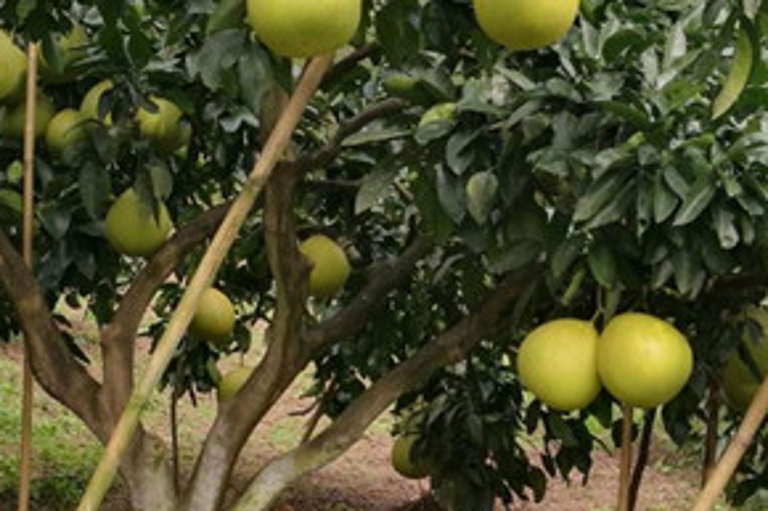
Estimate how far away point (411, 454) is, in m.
4.793
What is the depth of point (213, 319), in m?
4.070
